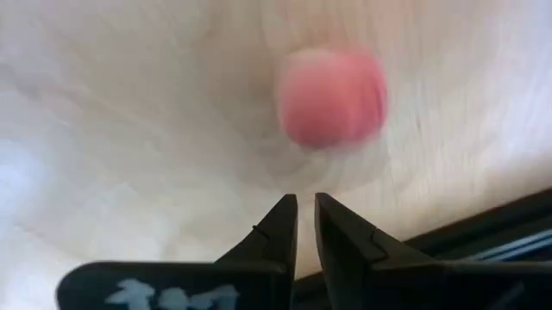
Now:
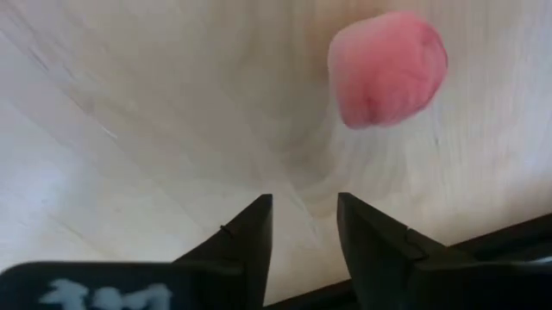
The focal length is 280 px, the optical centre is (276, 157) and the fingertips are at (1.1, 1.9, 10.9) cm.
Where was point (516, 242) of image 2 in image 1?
[494, 225]
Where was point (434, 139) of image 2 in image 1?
[416, 124]
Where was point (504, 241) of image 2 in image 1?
[484, 225]
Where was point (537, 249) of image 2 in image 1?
[514, 231]
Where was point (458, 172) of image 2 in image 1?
[440, 157]
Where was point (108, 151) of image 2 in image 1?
[65, 143]
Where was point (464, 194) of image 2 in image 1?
[446, 178]
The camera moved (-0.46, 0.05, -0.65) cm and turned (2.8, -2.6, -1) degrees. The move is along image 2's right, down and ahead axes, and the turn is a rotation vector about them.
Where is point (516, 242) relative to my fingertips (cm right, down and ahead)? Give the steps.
Match in image 1: (494, 225)
Lens distortion: small
Corrected for the turn = (494, 225) rotated by (-2.8, 2.6, 1) degrees = (517, 247)
Disparity in y = 247 - 242 = 5 px, too small to triangulate
Estimated depth ≈ 15.6 cm
Right of the camera = (x - centre x) · depth / focal length = (516 - 276) · 15.6 / 280 = 13.4 cm
Down from the camera = (y - centre y) · depth / focal length = (242 - 157) · 15.6 / 280 = 4.7 cm
Offset = (right, down, depth) - fingertips = (13.4, 4.7, 15.6) - (1.1, 1.9, 10.9) = (12.3, 2.8, 4.7) cm
Between the fingers? no
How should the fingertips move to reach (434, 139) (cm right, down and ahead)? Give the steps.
Match in image 1: (416, 124)
Lens distortion: small
Corrected for the turn = (416, 124) rotated by (-2.8, 2.6, 1) degrees = (432, 140)
Disparity in x = 432 - 434 = -2 px, too small to triangulate
Estimated depth ≈ 12.2 cm
Right of the camera = (x - centre x) · depth / focal length = (434 - 276) · 12.2 / 280 = 6.9 cm
Down from the camera = (y - centre y) · depth / focal length = (139 - 157) · 12.2 / 280 = -0.8 cm
Offset = (right, down, depth) - fingertips = (6.9, -0.8, 12.2) - (1.1, 1.9, 10.9) = (5.8, -2.7, 1.3) cm
Between the fingers? no
